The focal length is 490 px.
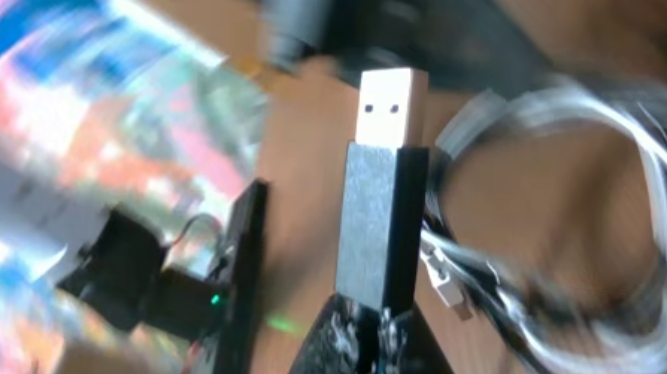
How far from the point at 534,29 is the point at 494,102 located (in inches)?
6.35

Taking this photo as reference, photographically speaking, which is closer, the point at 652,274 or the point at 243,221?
the point at 652,274

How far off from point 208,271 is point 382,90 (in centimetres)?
51.3

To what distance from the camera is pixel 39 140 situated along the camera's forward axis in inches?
41.74

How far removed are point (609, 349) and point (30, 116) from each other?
1141mm

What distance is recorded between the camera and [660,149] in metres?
0.203

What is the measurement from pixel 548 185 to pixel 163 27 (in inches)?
34.17

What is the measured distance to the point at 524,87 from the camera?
7.47 inches

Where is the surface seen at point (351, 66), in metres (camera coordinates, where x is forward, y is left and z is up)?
(0.207, -0.008, 0.052)

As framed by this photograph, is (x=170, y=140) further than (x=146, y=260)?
Yes

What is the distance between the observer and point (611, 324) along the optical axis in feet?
0.618

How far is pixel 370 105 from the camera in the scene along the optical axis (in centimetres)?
8.6

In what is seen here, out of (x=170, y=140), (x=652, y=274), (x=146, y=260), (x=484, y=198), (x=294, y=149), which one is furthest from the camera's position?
(x=170, y=140)

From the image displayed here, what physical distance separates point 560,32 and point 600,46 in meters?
0.041

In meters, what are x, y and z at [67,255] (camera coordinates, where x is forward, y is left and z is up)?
(0.408, 0.216, -0.056)

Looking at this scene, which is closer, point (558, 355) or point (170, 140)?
point (558, 355)

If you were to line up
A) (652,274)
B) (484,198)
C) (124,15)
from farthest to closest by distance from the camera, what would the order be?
1. (124,15)
2. (484,198)
3. (652,274)

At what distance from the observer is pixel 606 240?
0.678 feet

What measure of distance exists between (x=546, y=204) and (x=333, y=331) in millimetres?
196

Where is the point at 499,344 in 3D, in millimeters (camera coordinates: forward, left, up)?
(228, -79, -75)

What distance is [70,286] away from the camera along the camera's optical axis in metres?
0.403

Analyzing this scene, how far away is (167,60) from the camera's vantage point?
96.8 cm

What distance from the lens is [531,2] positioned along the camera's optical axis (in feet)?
1.122
